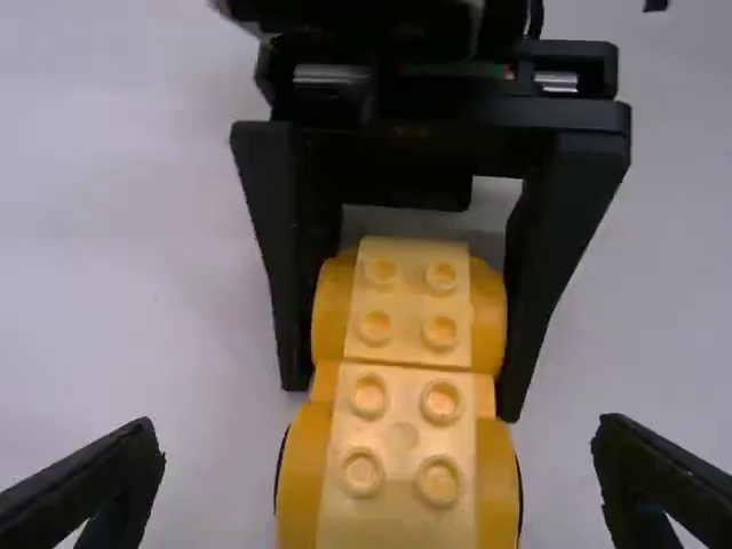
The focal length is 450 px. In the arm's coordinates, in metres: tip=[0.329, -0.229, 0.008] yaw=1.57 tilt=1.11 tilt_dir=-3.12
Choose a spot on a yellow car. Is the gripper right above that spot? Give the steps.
Yellow car: pixel (400, 446)
Spot straight below the gripper: (379, 451)
Offset right in the image ≈ 0.005 m
Offset up in the image ≈ 0.001 m
Image right, in the arm's axes = (cos(yaw), sin(yaw)) = (cos(1.57), sin(1.57)) = (0.001, 1.000)
Image up, in the arm's axes = (-sin(yaw), cos(yaw)) = (-1.000, 0.001)
Move = offset right · image right + offset up · image up = 0.005 · (0.001, 1.000) + 0.001 · (-1.000, 0.001) = (-0.001, 0.005) m
Goal = tip + move = (0.329, -0.229) + (-0.001, 0.005) = (0.328, -0.224) m
Length of the move = √((-0.001)² + 0.005²) = 0.005 m
Lined up (within 0.02 m)? 0.005 < 0.02, so yes
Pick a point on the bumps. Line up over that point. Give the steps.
Bumps: pixel (442, 403)
Spot straight below the gripper: (379, 451)
Offset right in the image ≈ 0.015 m
Offset up in the image ≈ 0.012 m
Image right, in the arm's axes = (cos(yaw), sin(yaw)) = (cos(1.57), sin(1.57)) = (0.001, 1.000)
Image up, in the arm's axes = (-sin(yaw), cos(yaw)) = (-1.000, 0.001)
Move = offset right · image right + offset up · image up = 0.015 · (0.001, 1.000) + 0.012 · (-1.000, 0.001) = (-0.012, 0.015) m
Goal = tip + move = (0.329, -0.229) + (-0.012, 0.015) = (0.317, -0.214) m
Length of the move = √((-0.012)² + 0.015²) = 0.019 m
Lined up before the move (within 0.02 m)? 0.019 < 0.02, so yes
